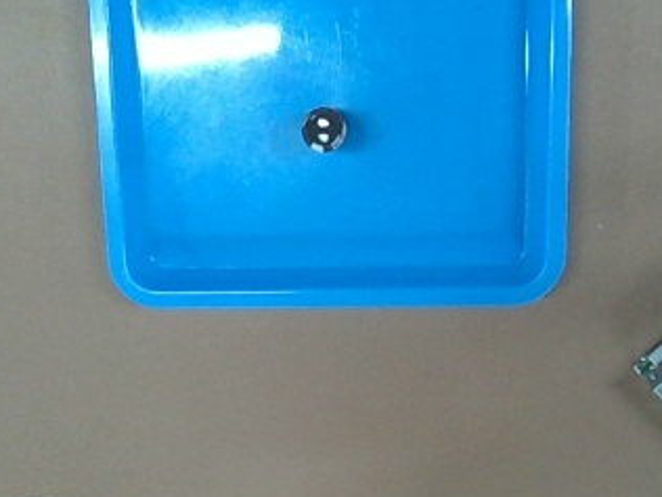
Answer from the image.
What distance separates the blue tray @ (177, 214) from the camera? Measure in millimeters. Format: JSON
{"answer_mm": 615}

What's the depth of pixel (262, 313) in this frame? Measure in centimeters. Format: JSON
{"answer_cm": 62.6}

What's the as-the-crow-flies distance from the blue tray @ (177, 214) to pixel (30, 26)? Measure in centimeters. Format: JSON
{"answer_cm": 17.3}

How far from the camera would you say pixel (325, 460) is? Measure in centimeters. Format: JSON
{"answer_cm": 64.6}

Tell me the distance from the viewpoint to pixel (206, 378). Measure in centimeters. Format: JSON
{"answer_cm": 63.9}

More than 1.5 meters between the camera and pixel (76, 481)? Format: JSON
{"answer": false}

